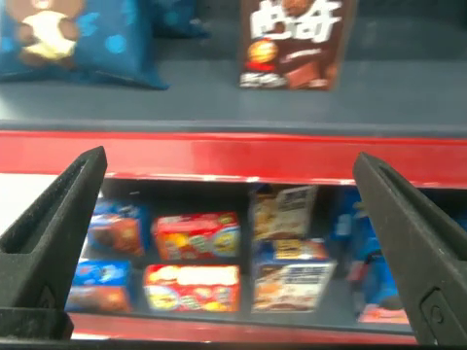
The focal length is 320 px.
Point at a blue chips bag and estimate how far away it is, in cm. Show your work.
Location: (75, 40)
Edge pixels: (0, 37), (151, 44)
Size in the image = √((151 - 0)² + (44 - 37)²) = 151 px
True size ≈ 14.8 cm
Depth = focal length · true size / size in the image = 320 · 14.8 / 151 = 31.4 cm
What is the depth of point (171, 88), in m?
0.328
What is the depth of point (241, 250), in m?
0.655
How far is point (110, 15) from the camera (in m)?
0.288
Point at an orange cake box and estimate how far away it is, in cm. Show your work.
Location: (186, 288)
Edge pixels: (144, 287), (239, 288)
Size in the image = √((239 - 144)² + (288 - 287)²) = 95 px
True size ≈ 15.9 cm
Depth = focal length · true size / size in the image = 320 · 15.9 / 95 = 53.6 cm
